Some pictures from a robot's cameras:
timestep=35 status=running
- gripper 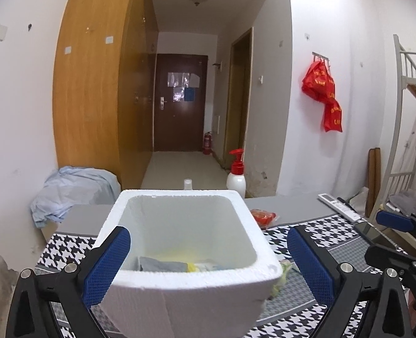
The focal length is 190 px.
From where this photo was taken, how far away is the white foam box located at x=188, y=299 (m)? 0.129
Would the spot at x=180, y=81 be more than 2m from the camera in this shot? yes
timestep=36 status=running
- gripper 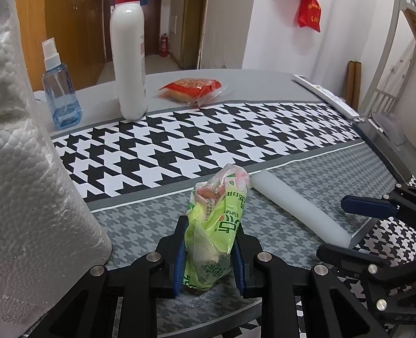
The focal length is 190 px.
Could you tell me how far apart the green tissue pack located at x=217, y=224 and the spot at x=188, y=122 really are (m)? 0.157
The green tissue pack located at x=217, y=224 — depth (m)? 0.092
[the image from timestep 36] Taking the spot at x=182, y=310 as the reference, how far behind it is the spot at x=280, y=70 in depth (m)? 1.177
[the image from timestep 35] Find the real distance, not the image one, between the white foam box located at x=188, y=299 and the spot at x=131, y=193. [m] 0.182
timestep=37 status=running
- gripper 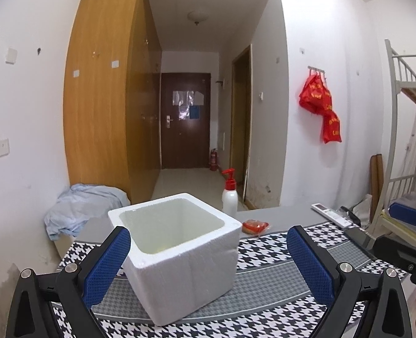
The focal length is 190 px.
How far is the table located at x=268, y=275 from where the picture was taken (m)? 0.363
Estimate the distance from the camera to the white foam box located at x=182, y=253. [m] 0.221
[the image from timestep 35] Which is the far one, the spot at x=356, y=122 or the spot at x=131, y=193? spot at x=356, y=122
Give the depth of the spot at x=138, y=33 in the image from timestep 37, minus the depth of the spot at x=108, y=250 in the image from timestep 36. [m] 1.229
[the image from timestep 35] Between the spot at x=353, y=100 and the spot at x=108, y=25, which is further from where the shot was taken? spot at x=353, y=100
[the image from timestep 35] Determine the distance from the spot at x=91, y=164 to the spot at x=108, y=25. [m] 1.092
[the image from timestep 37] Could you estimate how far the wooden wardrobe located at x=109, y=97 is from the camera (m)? 1.240
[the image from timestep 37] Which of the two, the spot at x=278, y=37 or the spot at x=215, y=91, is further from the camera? spot at x=215, y=91
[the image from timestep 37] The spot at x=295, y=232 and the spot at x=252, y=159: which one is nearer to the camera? spot at x=295, y=232
